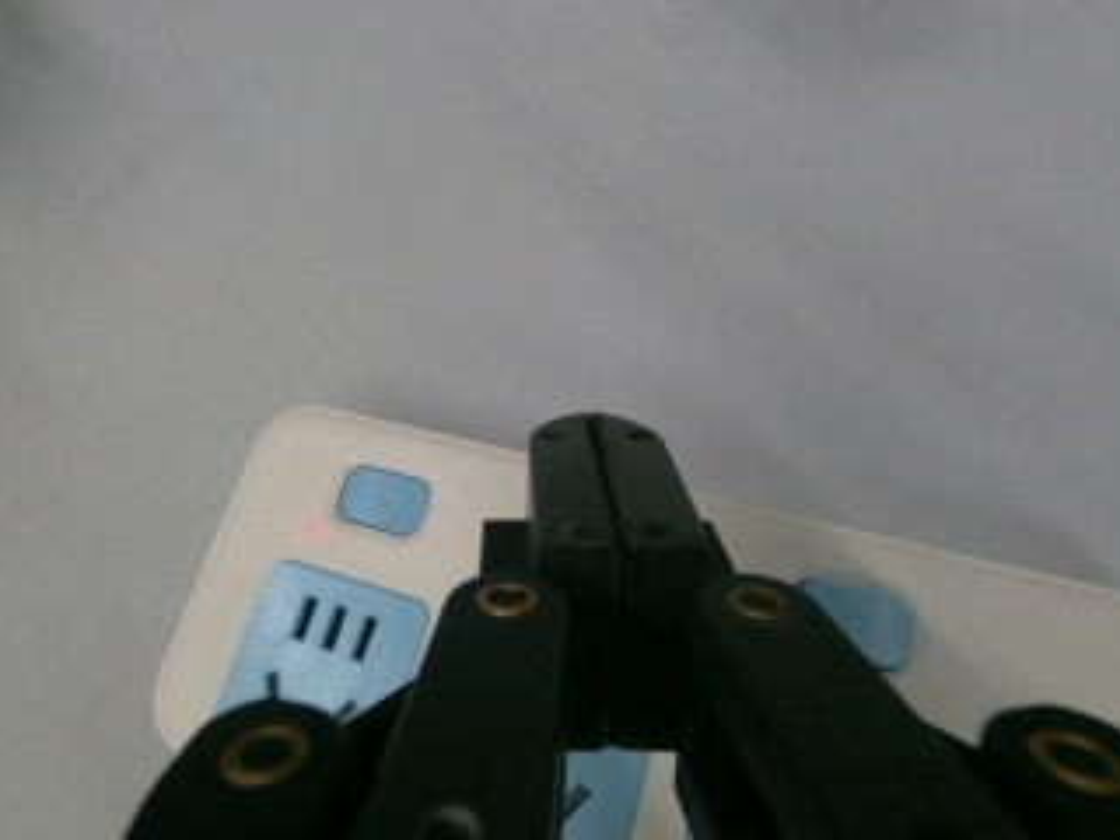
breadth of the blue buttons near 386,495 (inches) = 0.5
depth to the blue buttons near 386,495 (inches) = 5.8
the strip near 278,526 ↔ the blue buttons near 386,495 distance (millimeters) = 23
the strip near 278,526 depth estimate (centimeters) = 14.9
